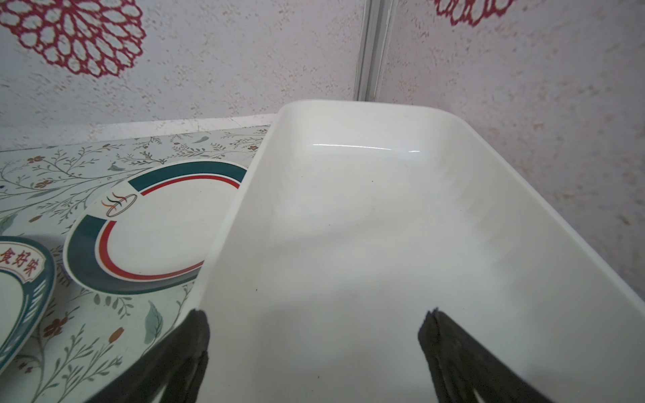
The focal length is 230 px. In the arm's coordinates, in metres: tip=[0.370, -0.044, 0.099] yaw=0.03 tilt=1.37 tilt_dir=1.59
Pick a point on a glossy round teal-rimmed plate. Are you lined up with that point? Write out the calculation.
Glossy round teal-rimmed plate: at (137, 242)
Spot straight below the gripper: (318, 389)
Gap right in the picture ≈ -0.182 m
Gap up in the picture ≈ 0.109 m
Picture right, in the arm's axes = (cos(yaw), sin(yaw)) = (cos(0.03), sin(0.03)) = (1.000, 0.030)
Picture up, in the arm's axes = (-sin(yaw), cos(yaw)) = (-0.030, 1.000)
Move = gap right · picture right + gap up · picture up = -0.182 · (1.000, 0.030) + 0.109 · (-0.030, 1.000) = (-0.185, 0.104) m
Target = tip + move = (0.370, -0.044) + (-0.185, 0.104) = (0.185, 0.060) m
Length of the move = √((-0.185)² + 0.104²) = 0.212 m
Lined up (within 0.02 m)? 0.212 ≥ 0.02, so no
